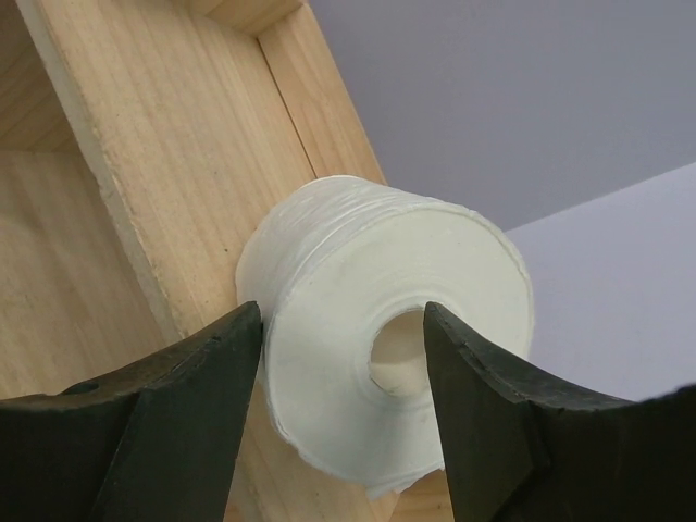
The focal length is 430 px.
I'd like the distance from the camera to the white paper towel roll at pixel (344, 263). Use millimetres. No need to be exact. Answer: The white paper towel roll sits about 141 mm away.
